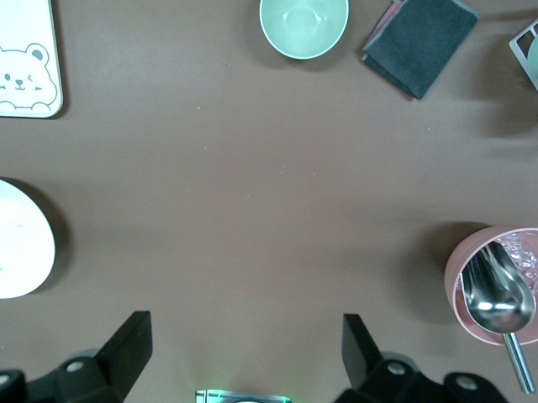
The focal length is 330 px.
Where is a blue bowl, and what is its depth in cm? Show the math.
Position in the image: (301, 28)
Endpoints: (263, 29), (344, 29)
Apparent size = 344 - 263 = 81 px
True size ≈ 11.2 cm
Distance from the camera = focal length * true size / apparent size = 330 * 11.2 / 81 = 45.6 cm
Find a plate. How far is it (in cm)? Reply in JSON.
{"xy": [27, 238], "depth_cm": 57.5}
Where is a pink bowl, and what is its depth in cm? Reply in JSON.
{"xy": [481, 238], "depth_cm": 48.3}
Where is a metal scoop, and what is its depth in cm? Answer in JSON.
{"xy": [499, 298], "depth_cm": 50.5}
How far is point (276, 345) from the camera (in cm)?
61.9
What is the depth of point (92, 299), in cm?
60.7
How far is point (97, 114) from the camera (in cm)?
52.2
